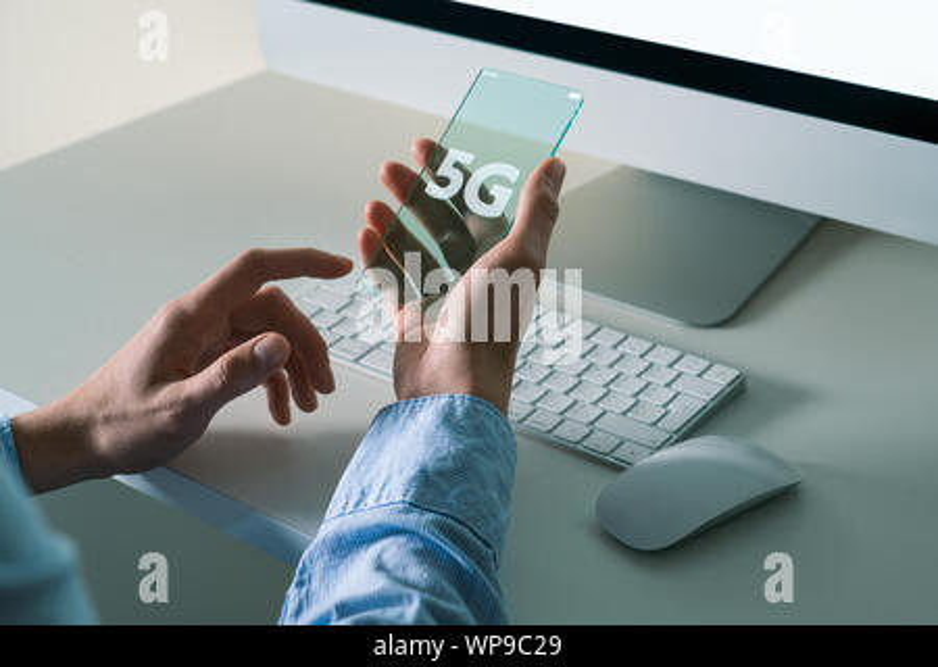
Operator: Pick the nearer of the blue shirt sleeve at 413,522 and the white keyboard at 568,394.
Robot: From the camera's viewpoint, the closer of the blue shirt sleeve at 413,522 and the white keyboard at 568,394 is the blue shirt sleeve.
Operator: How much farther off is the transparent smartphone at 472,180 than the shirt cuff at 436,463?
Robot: The distance from the camera to the transparent smartphone at 472,180 exceeds that to the shirt cuff at 436,463 by 15.0 centimetres.
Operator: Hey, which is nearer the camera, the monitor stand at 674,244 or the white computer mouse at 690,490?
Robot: Between the monitor stand at 674,244 and the white computer mouse at 690,490, the one that comes first in depth is the white computer mouse.
